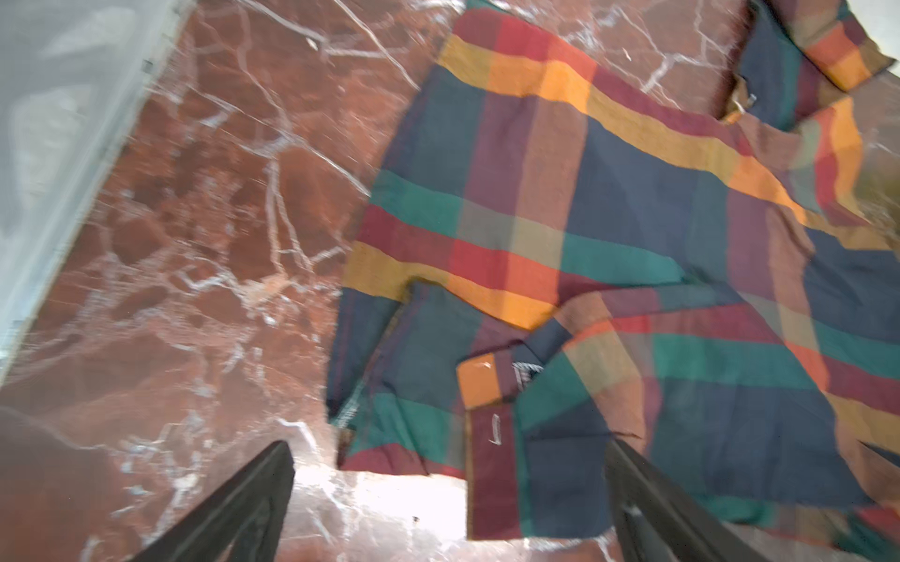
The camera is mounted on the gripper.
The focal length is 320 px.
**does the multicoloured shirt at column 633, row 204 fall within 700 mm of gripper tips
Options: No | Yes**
Yes

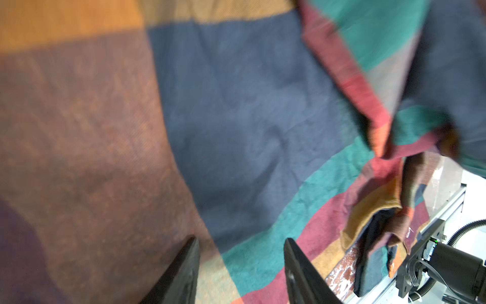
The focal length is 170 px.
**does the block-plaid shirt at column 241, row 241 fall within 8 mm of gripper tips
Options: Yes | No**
No

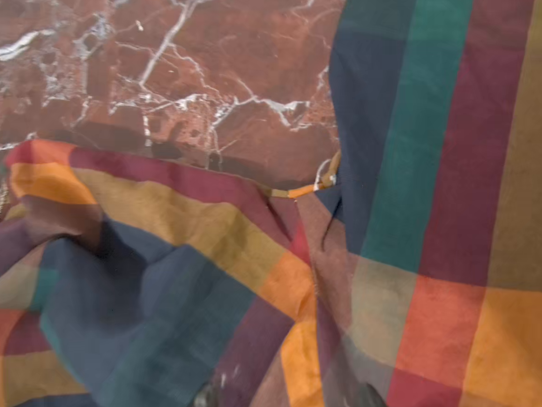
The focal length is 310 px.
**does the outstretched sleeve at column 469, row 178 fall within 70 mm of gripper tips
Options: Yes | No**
No

